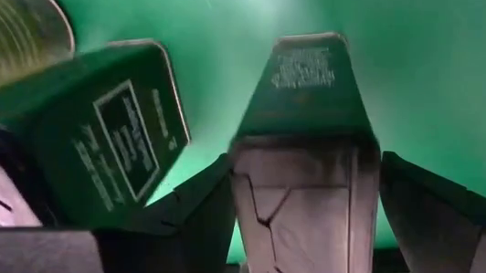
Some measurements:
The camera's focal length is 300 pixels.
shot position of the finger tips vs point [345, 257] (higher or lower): higher
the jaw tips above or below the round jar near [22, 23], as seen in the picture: below
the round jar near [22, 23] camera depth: 11.5 centimeters
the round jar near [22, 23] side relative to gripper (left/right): left
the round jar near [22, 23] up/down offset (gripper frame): up by 5.1 centimeters
